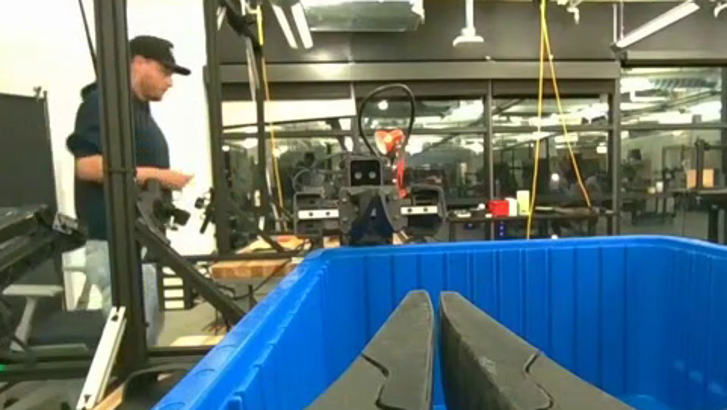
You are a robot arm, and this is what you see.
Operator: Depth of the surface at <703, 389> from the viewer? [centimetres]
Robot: ~47 centimetres
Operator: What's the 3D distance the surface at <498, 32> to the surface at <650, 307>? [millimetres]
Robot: ~4479 millimetres
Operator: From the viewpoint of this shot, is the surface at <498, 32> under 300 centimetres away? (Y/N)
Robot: N
